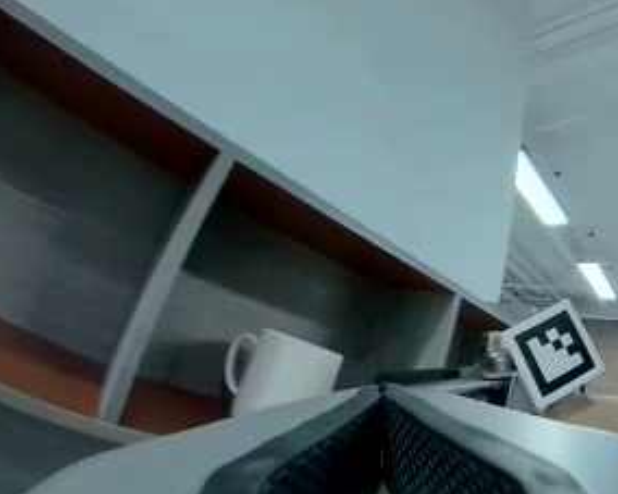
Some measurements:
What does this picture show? A tilted view from behind a gripper shows a white mug in a shelving unit's compartment, with a black-and-white square marker and ceiling lights off to the right.
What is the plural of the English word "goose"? Geese
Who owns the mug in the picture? Can't tell from the photo
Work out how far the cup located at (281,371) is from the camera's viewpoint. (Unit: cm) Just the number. 28.6
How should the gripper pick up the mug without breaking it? Grip it gently and lift slowly
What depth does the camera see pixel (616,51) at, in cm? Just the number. 108.4
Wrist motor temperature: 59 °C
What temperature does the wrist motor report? 59 °C
